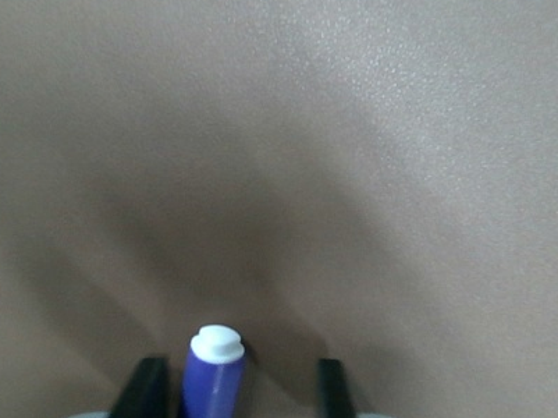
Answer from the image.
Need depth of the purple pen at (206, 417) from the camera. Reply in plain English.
Seen from the camera, the purple pen at (206, 417) lies at a depth of 14.8 cm.
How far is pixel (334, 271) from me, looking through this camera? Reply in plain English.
Looking through the camera, pixel (334, 271) is about 15.2 cm away.
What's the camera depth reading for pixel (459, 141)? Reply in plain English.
From the viewpoint of this photo, pixel (459, 141) is 14.4 cm away.
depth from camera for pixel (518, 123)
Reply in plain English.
Pixel (518, 123) lies at roughly 14.3 cm from the camera.
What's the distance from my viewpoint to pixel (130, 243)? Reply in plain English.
The distance from the camera to pixel (130, 243) comes out to 15.2 cm.
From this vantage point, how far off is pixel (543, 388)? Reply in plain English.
The distance from the camera to pixel (543, 388) is 15.7 cm.
